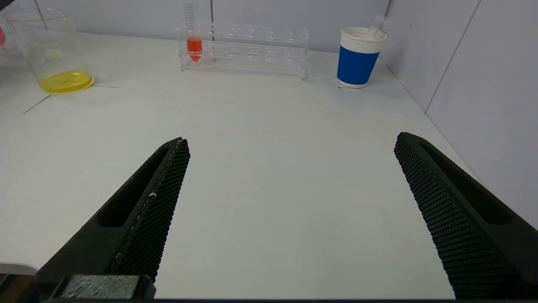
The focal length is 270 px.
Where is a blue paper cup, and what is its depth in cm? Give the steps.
Location: (359, 49)
Edges: (358, 88), (364, 27)
Apparent size = sqrt((364 - 358)**2 + (88 - 27)**2) = 61 px
Real size ~ 11.0 cm
Depth = focal length * real size / apparent size = 270 * 11.0 / 61 = 48.7 cm
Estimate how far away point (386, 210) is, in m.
0.281
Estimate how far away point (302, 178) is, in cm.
31.1
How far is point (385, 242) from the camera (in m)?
0.251
